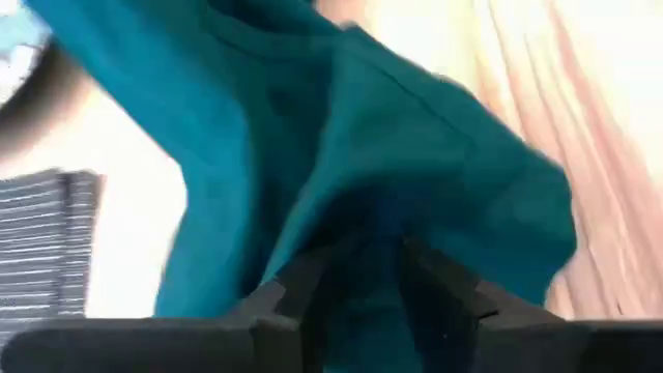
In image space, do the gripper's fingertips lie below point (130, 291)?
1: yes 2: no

2

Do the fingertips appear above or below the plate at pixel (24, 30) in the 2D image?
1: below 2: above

1

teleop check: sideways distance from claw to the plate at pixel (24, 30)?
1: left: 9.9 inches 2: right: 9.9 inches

1

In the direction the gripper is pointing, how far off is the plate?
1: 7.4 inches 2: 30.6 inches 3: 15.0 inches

1

